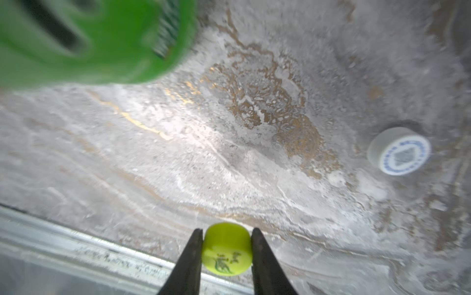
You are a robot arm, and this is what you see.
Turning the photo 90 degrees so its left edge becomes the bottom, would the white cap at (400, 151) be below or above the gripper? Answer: above
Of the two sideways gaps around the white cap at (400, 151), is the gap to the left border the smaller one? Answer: no
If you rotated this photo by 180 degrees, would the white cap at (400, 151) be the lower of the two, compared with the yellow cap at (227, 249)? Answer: yes
